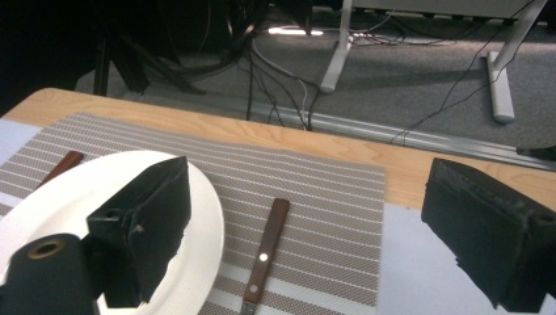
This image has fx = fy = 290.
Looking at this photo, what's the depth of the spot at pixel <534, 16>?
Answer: about 1139 millimetres
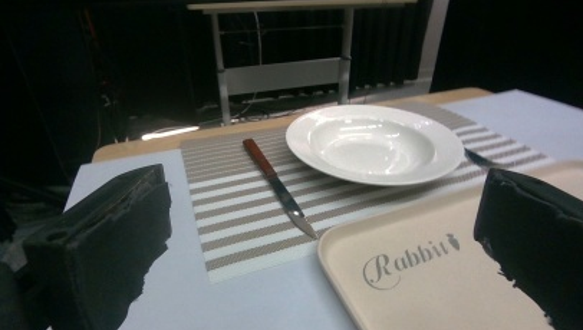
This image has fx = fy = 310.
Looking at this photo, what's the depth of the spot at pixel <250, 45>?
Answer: about 1910 millimetres
